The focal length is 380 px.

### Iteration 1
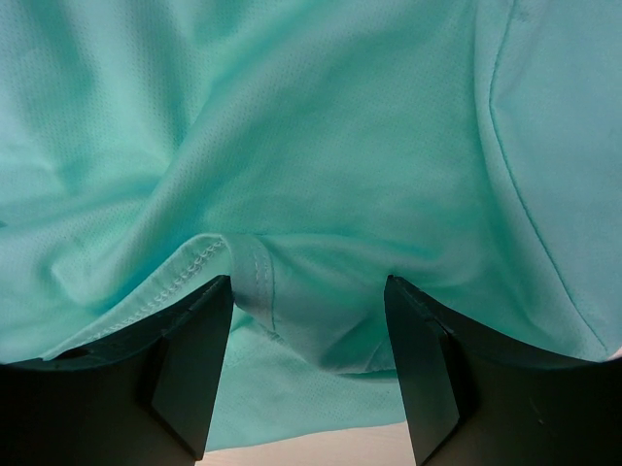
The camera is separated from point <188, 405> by 4 inches.
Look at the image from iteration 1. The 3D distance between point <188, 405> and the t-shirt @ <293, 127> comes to 4 inches.

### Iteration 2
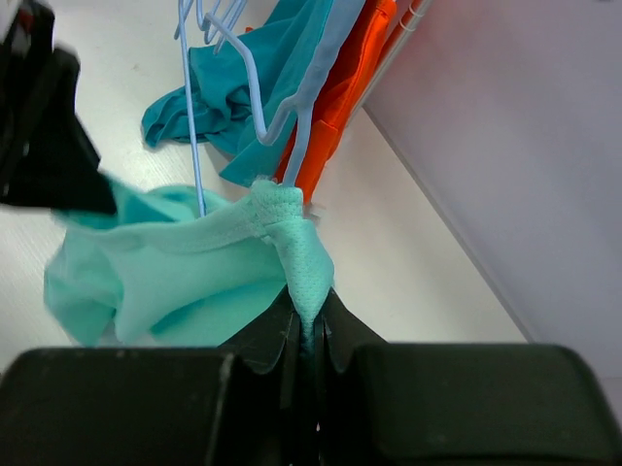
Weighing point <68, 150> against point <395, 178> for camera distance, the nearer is point <68, 150>.
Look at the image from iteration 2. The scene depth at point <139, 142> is 22 inches.
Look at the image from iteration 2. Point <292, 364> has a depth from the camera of 3 inches.
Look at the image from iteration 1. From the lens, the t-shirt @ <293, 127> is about 6 inches away.
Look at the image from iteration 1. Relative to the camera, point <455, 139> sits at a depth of 6 inches.
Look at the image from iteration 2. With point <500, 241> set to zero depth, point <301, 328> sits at -24 inches.
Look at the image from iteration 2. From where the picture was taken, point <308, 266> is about 5 inches away.
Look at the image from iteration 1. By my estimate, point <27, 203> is 6 inches from the camera.
